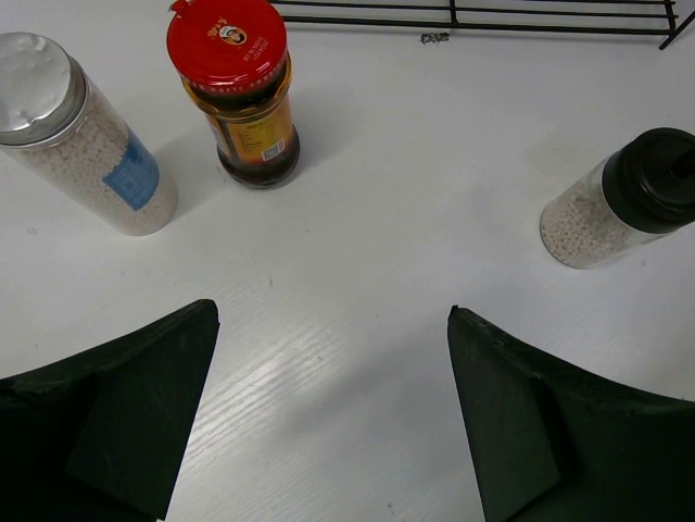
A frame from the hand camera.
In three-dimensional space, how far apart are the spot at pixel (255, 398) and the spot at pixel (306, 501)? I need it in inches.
Around 3.1 inches.
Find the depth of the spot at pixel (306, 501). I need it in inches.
The spot at pixel (306, 501) sits about 11.6 inches away.
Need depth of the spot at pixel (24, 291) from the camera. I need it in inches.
Somewhere near 12.7 inches.
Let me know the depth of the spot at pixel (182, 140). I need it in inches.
Approximately 14.2 inches.
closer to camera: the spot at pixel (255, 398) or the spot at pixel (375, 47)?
The spot at pixel (255, 398) is closer to the camera.
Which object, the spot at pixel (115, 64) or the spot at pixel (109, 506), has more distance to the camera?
The spot at pixel (115, 64) is further.
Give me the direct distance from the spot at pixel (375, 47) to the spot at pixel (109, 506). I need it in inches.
Approximately 16.0 inches.
